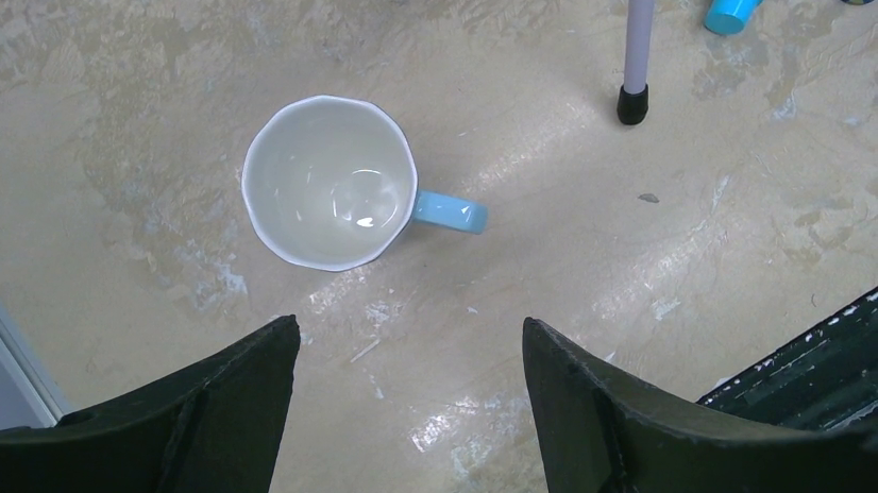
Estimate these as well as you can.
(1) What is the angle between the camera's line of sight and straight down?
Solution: 1 deg
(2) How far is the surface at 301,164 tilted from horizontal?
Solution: 81 deg
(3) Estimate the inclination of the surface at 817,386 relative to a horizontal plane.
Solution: 3 deg
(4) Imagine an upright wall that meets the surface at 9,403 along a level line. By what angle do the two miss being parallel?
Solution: 40 deg
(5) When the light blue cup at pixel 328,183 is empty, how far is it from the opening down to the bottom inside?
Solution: 10cm
